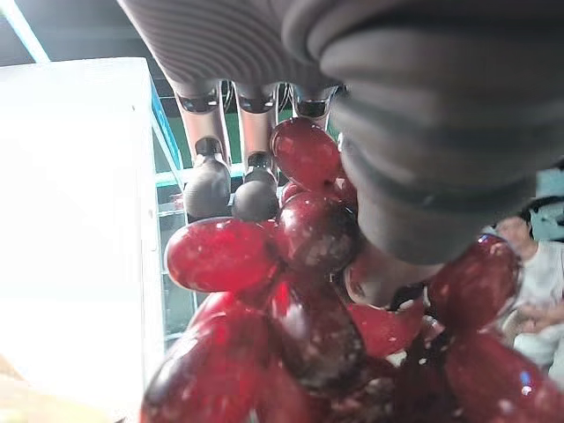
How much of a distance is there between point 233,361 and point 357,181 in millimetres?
64

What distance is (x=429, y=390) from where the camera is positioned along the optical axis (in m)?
0.077

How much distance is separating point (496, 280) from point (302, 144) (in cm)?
7.4

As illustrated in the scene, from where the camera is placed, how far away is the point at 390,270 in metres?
0.075

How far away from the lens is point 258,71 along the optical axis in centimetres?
7.6

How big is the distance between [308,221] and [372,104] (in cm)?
3.3

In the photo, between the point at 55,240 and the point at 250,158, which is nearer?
the point at 250,158

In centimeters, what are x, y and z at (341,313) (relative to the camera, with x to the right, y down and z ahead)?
(1.5, 2.3, 7.6)

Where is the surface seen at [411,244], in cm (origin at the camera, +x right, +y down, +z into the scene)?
(3.0, 0.4, 6.7)

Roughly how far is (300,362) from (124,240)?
976mm

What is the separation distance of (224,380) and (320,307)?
37mm

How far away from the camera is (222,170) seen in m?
0.116

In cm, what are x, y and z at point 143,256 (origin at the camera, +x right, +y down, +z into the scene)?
(-46.0, 9.0, 88.2)

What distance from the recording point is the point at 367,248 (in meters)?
0.077

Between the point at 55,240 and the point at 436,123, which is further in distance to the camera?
the point at 55,240

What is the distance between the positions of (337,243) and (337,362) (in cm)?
3.1

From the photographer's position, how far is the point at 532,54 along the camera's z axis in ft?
0.134

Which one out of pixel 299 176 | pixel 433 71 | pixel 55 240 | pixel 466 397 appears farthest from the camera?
pixel 55 240

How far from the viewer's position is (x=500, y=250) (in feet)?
0.249

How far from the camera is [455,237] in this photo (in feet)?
0.207

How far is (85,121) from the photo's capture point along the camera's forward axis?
1017 millimetres

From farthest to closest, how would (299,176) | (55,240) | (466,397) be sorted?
(55,240) → (299,176) → (466,397)

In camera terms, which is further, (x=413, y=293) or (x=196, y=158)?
(x=196, y=158)
